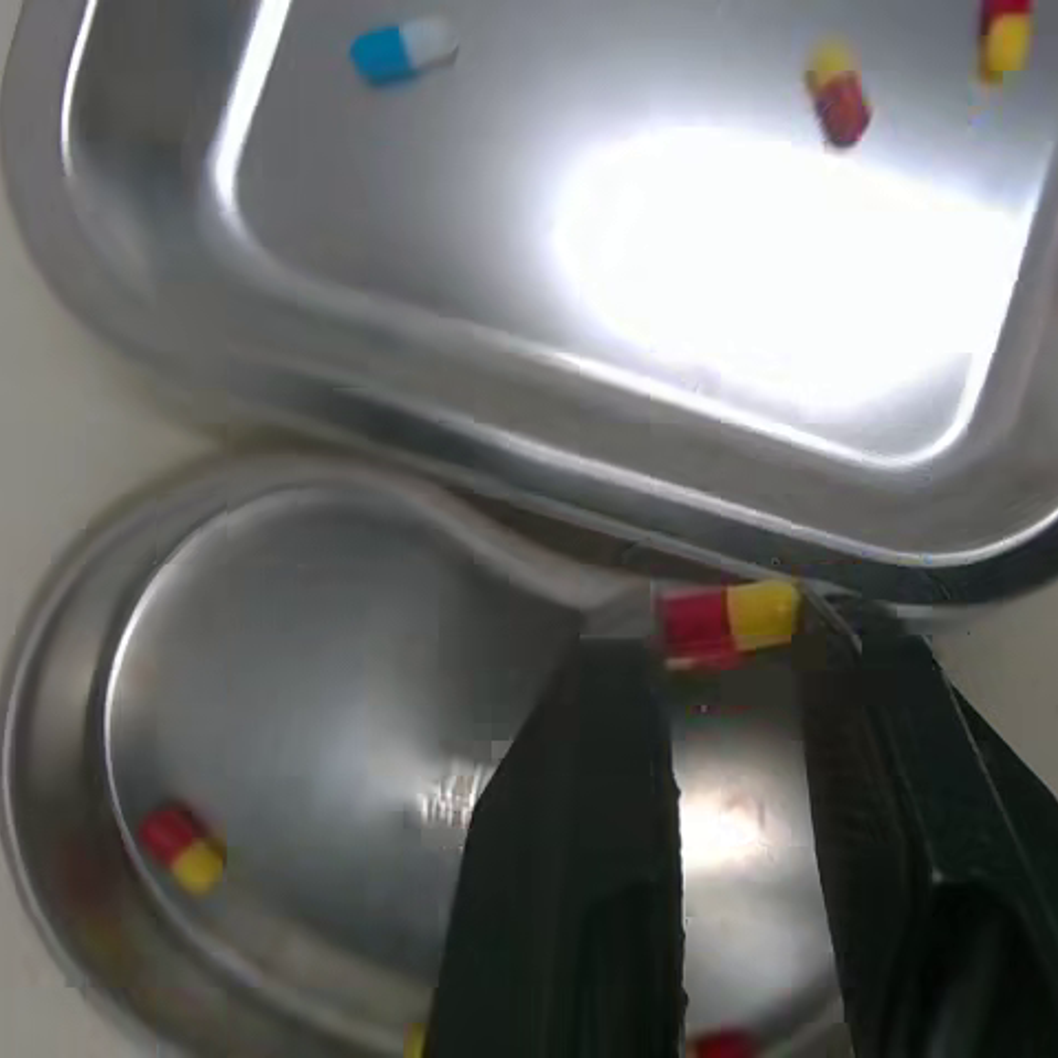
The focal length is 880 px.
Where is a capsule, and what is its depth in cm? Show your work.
Position in the image: (177, 838)
Edges: (149, 813), (216, 880)
Size in the image = √((216 - 149)² + (880 - 813)²) = 95 px
Physical size ≈ 1.7 cm
Depth = focal length × physical size / size in the image = 880 × 1.7 / 95 = 15.7 cm
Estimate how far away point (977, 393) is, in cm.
17.6
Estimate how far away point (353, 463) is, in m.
0.150
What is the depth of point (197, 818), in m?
0.157
